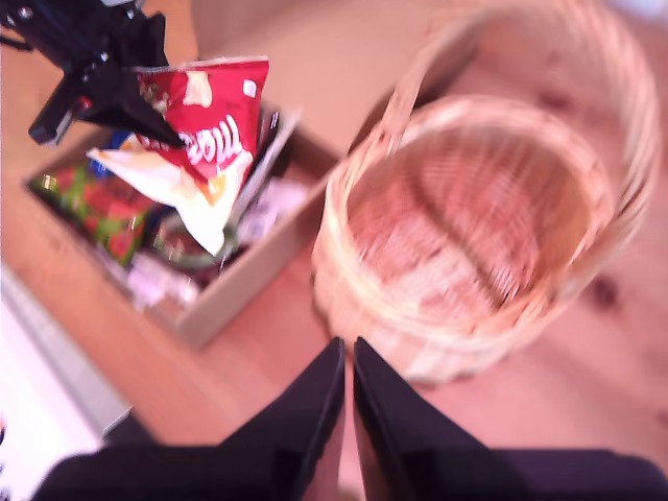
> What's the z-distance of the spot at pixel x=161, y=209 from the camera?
around 41.8 centimeters
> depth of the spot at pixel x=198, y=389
around 38.1 centimeters
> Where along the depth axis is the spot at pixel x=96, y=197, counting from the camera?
around 40.1 centimeters
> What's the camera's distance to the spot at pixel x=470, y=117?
around 36.8 centimeters
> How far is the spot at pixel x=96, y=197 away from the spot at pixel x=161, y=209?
around 5.1 centimeters
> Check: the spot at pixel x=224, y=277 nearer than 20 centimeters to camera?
no
